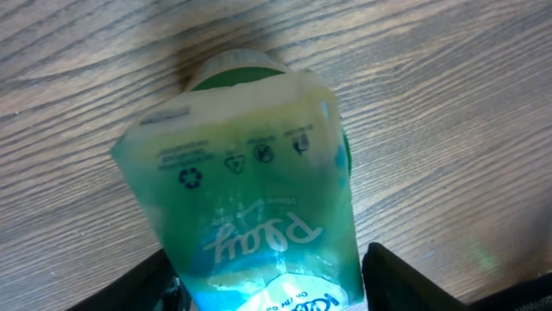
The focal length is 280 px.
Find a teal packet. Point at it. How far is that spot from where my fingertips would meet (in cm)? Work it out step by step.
Where the fingertips would meet: pixel (274, 255), depth ≈ 9.5 cm
Teal packet: pixel (230, 158), depth ≈ 6.3 cm
Ahead = object depth − fingertip depth = 6.3 − 9.5 = -3.2 cm
Right of the fingertips ≈ -1.0 cm
Down from the fingertips ≈ -3.3 cm
Straight-line distance = √(ahead² + right² + down²) = √((-3.2)² + (-1.0)² + (-3.3)²) = 4.7 cm
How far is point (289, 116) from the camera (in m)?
0.06
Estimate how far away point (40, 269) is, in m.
0.20
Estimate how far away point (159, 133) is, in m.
0.06
